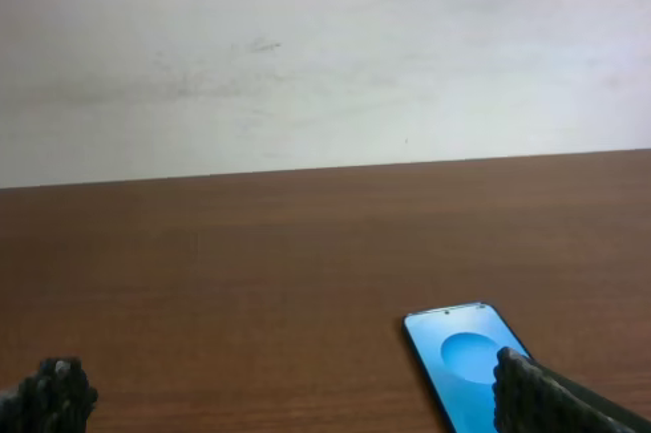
the phone forward distance from tips along the approach axis = 18 centimetres
left/right shift for the phone = 12 centimetres right
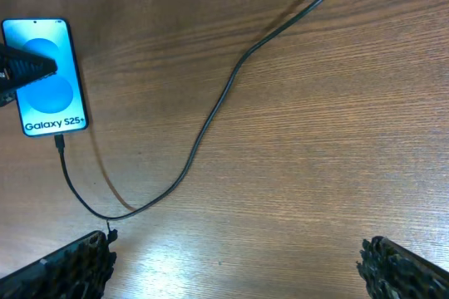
the phone forward distance from tips along the approach axis = 28 centimetres
left/right shift for the phone = 26 centimetres left
